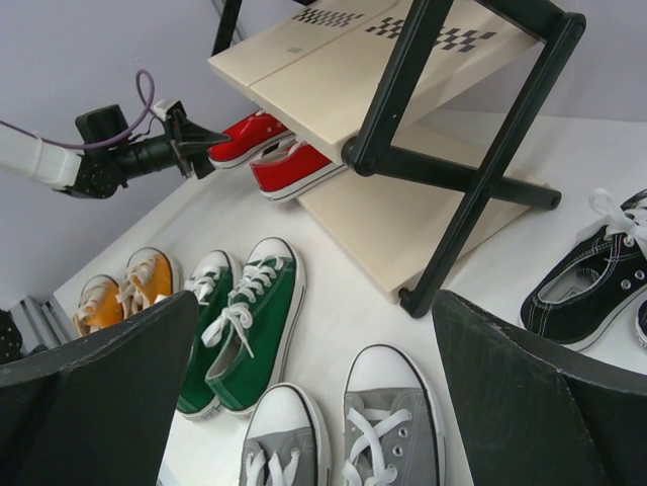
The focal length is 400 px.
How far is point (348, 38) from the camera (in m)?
0.488
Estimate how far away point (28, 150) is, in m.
0.533
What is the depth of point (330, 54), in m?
0.473
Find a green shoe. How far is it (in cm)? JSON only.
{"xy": [253, 329], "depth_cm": 44.9}
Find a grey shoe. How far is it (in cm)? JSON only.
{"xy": [394, 430], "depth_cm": 31.9}
